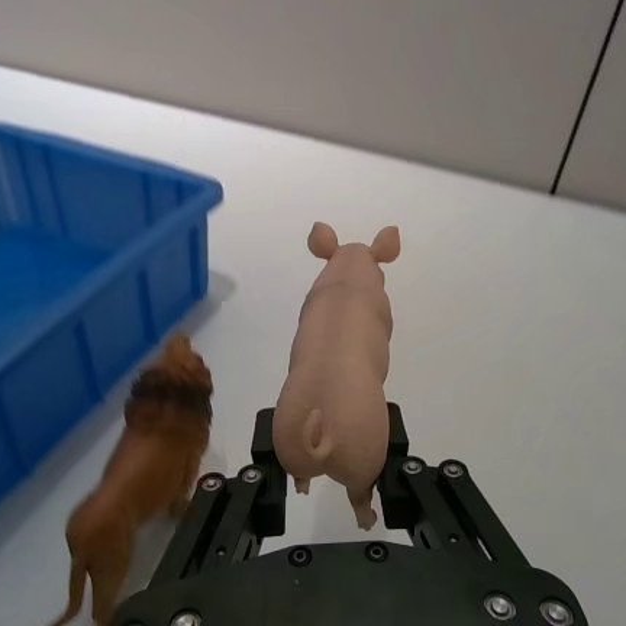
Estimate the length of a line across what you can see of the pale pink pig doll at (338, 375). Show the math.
Real span ≈ 2.7 cm
Opposite edges: (289, 372), (386, 378)
Span in pixels = √((386 − 289)² + (378 − 372)²) = 97 px
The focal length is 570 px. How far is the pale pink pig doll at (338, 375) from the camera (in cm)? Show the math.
Depth = focal length × real span / span in pixels = 570 × 2.7 / 97 = 15.9 cm
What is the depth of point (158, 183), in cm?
33.7
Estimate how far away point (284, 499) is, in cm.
14.6
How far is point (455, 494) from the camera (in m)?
0.140
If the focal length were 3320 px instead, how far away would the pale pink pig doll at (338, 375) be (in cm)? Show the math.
Depth = focal length × real span / span in pixels = 3320 × 2.7 / 97 = 92.4 cm
